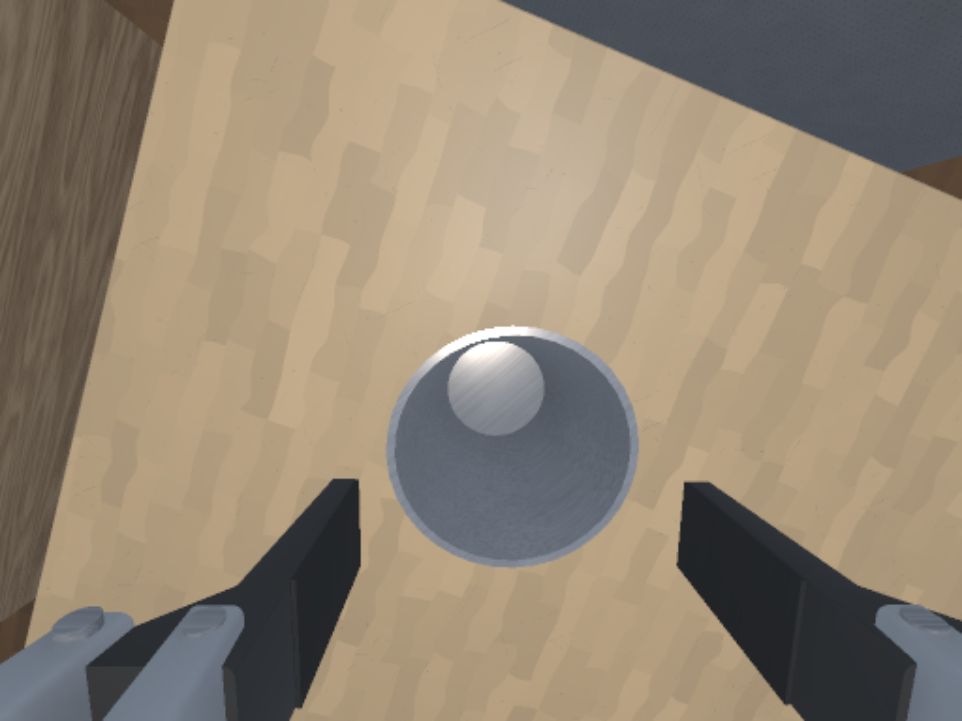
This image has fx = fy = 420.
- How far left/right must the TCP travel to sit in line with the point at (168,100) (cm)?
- Left 17.1 cm
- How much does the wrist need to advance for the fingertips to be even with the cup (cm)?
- 12.7 cm
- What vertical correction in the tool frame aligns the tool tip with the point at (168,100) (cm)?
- Up 15.9 cm
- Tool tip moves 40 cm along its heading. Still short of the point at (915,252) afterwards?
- No
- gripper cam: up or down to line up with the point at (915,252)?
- Up
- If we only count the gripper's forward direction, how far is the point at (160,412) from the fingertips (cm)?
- 14.8 cm
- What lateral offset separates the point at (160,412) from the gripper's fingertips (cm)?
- Left 19.5 cm
